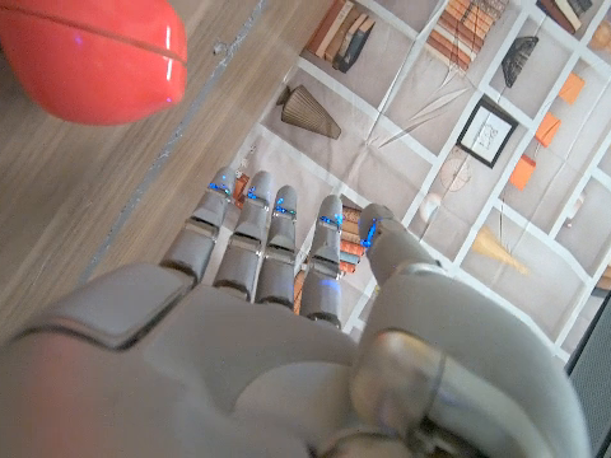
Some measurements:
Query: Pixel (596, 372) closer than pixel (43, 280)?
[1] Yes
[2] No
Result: [2] No
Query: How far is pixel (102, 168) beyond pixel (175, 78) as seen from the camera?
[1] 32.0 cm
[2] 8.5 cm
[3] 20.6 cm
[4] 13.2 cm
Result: [2] 8.5 cm
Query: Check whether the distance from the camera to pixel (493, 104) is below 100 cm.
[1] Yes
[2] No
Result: [1] Yes
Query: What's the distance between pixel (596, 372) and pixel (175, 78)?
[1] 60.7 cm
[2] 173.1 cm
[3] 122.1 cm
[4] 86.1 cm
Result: [2] 173.1 cm
